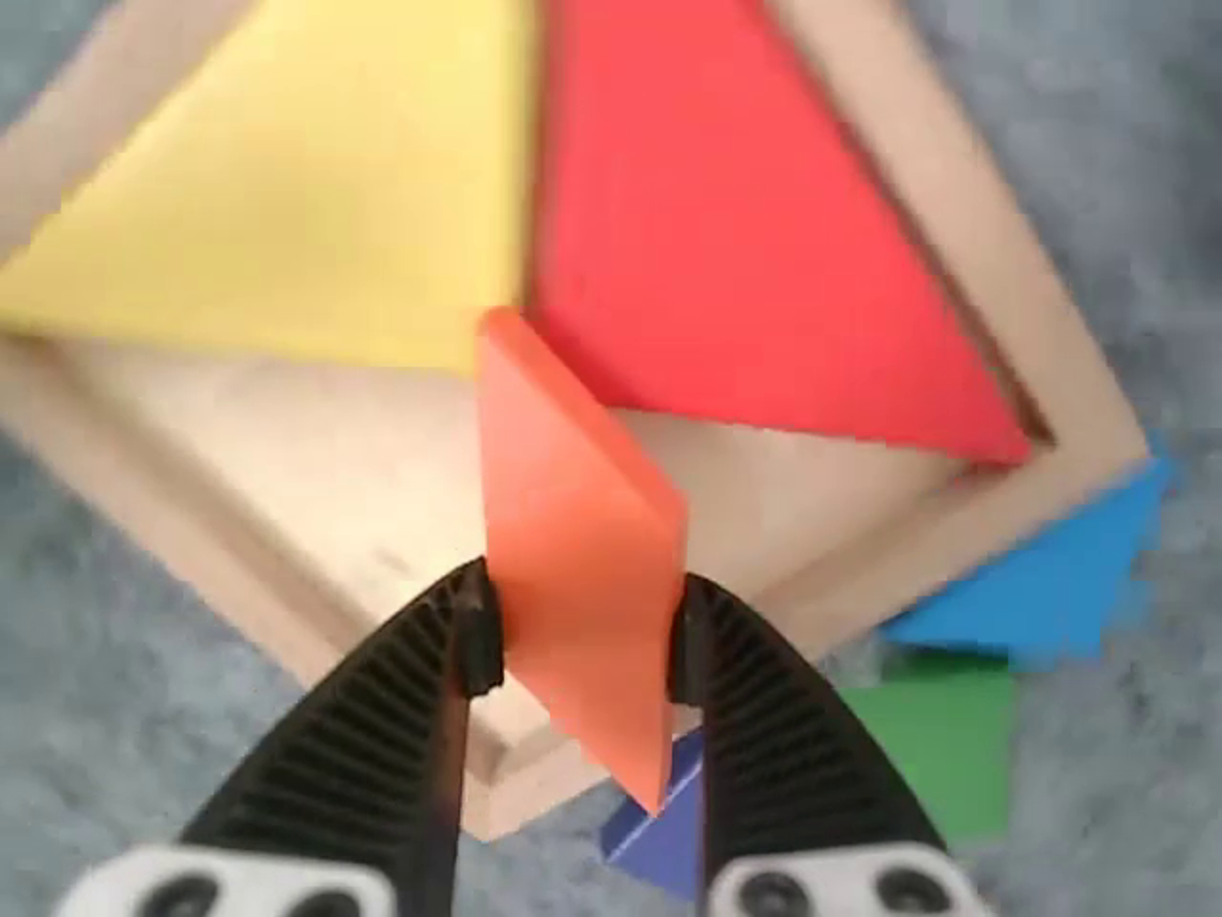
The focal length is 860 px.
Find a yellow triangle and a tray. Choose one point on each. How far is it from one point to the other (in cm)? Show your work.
Yellow triangle: at (327, 191), depth ≈ 10.5 cm
Tray: at (984, 251), depth ≈ 10.6 cm
Gap across the image ≈ 8.0 cm
Depth gap = 10.6 − 10.5 = 0.1 cm
Distance = √(gap across the image² + depth gap²) = √(8.0² + 0.1²) = 8.0 cm
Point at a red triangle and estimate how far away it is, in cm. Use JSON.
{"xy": [745, 251], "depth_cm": 10.7}
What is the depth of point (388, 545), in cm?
13.4
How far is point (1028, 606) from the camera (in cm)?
12.8
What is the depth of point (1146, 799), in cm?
15.3
